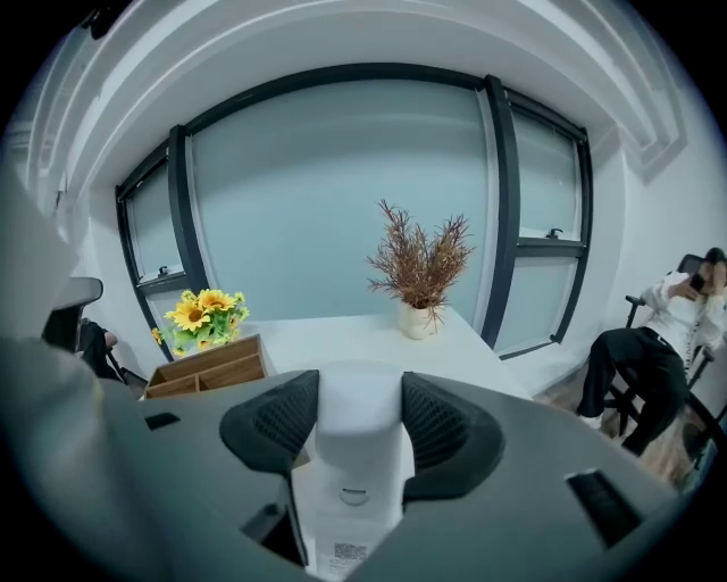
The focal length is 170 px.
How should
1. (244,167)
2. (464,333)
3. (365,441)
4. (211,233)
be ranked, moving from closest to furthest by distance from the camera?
1. (365,441)
2. (464,333)
3. (244,167)
4. (211,233)

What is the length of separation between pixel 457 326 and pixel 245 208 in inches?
38.77

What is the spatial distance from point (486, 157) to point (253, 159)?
1113mm

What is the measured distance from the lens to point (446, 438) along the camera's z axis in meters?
0.060

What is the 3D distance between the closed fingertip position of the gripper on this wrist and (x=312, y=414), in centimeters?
4.3

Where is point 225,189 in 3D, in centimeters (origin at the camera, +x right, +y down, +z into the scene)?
(-68.6, -50.1, 65.0)

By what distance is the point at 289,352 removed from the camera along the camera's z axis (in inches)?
14.46

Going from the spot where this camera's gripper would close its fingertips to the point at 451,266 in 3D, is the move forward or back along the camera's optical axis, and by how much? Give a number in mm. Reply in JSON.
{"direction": "forward", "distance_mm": 185}

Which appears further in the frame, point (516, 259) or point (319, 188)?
point (516, 259)

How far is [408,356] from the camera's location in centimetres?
32.8

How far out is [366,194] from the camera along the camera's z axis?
690 millimetres

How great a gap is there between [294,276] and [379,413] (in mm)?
821

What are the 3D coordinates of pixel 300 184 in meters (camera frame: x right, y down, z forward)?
(-0.275, -0.463, 0.667)

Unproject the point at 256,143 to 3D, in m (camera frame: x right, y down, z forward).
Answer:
(-0.498, -0.682, 0.580)

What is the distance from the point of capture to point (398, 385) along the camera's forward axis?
10.3 centimetres

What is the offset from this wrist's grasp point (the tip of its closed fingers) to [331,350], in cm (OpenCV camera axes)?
(-6.3, 8.4, 26.1)

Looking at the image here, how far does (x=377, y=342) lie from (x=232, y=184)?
96.4 cm

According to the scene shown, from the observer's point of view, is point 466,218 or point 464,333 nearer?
point 464,333

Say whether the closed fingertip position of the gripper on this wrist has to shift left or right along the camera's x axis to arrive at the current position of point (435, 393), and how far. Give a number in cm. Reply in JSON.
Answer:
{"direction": "right", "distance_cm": 4.4}

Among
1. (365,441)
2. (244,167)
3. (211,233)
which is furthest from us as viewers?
(211,233)

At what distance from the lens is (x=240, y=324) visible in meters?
0.494

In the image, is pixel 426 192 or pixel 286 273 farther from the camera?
pixel 286 273

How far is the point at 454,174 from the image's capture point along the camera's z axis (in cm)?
64.7

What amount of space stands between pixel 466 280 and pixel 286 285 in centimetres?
94.4

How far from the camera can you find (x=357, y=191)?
68.4 cm

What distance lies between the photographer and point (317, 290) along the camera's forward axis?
85.2cm

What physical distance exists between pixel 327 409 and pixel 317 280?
771 mm
